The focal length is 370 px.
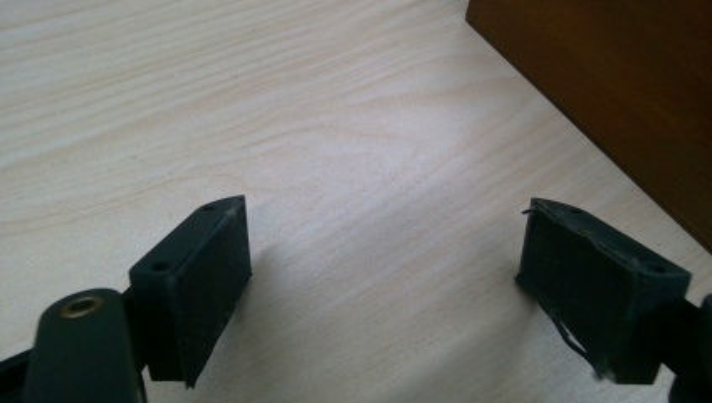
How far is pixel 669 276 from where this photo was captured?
5.7 centimetres

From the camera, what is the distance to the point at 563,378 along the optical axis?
0.089 meters

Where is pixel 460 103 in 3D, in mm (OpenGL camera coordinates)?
(38, 36, -133)

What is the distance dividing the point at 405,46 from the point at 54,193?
134mm

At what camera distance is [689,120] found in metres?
0.095

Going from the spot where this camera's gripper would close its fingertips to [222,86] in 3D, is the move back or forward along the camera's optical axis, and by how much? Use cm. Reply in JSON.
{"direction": "forward", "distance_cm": 2.3}

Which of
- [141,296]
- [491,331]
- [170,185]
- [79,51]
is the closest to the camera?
[141,296]

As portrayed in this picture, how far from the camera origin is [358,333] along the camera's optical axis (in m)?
0.094

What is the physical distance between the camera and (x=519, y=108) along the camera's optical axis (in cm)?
13.1

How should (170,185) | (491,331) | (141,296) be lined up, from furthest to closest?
(170,185) > (491,331) > (141,296)

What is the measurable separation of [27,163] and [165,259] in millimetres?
97

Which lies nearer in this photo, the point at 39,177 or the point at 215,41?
the point at 39,177

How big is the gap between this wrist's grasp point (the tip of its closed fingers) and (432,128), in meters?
0.039

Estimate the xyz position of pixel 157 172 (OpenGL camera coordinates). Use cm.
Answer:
(-6.5, 1.0, -11.8)

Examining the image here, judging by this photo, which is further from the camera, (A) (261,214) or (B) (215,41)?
(B) (215,41)

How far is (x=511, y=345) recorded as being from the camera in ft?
0.305

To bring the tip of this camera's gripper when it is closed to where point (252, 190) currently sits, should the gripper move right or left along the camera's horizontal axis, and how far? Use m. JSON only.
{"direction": "left", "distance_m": 0.042}

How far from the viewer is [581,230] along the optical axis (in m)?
0.072

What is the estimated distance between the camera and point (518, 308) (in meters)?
0.097

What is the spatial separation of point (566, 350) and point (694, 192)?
5.8 cm

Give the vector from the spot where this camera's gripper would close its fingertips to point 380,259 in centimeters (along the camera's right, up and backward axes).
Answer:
(-0.3, -0.9, 0.9)

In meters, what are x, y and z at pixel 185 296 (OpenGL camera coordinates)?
(-0.030, -0.016, -0.063)

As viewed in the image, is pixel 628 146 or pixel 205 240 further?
pixel 628 146

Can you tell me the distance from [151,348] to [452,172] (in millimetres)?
94

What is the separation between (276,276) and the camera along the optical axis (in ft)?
0.333

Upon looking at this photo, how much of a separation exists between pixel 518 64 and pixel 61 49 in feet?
0.595
